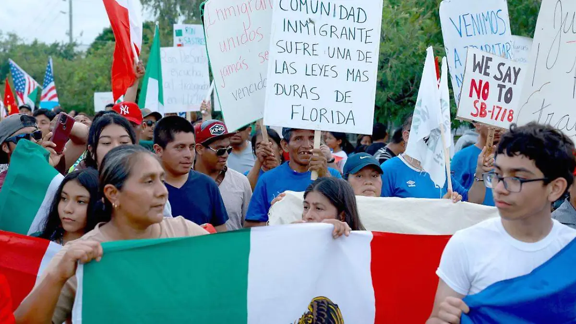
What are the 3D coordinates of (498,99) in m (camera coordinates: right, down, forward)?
(1.53, -0.46, 5.22)

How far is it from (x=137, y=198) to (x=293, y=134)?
2446 millimetres

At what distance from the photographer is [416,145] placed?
16.5 feet

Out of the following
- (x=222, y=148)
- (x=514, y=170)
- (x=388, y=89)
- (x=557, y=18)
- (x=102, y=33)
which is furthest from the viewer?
(x=102, y=33)

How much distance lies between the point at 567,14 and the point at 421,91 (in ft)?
3.48

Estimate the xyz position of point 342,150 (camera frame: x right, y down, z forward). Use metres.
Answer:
(0.73, -0.16, 9.67)

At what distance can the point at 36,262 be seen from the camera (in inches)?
136

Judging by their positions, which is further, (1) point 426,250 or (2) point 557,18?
(2) point 557,18

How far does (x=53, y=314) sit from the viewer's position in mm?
2855

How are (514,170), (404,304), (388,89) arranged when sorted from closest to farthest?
(514,170) < (404,304) < (388,89)

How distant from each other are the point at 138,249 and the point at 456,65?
165 inches

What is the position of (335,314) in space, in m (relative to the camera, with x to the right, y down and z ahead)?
(0.22, 0.72, 3.39)

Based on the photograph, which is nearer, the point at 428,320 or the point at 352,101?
the point at 428,320

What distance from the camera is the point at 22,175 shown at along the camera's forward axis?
13.8 ft

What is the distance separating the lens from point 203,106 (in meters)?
8.97

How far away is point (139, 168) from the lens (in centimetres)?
309

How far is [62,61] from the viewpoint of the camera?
147 ft

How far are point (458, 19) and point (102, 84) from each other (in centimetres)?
2913

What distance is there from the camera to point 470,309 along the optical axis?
9.04 ft

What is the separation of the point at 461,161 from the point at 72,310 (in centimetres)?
395

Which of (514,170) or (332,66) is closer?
(514,170)

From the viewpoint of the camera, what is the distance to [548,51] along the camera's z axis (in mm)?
4598

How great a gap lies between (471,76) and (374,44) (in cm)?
76
